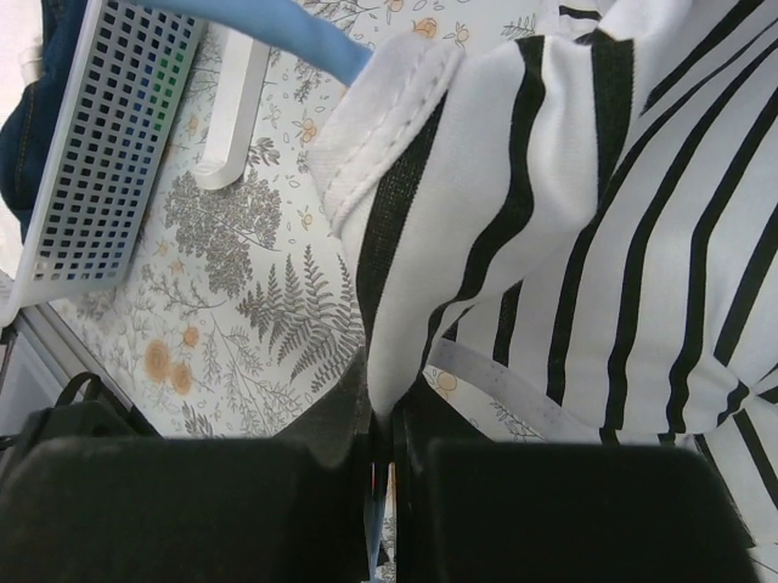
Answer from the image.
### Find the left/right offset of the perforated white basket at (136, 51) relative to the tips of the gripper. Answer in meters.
Best guess: 0.199 m to the left.

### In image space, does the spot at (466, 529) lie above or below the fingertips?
The spot at (466, 529) appears below the fingertips in the frame.

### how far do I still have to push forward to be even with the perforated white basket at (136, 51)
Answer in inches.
I'd say 12.0 in.

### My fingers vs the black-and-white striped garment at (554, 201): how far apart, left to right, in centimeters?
Should be 3.1 cm to the right.

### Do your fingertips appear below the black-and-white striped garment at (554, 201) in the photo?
Yes.

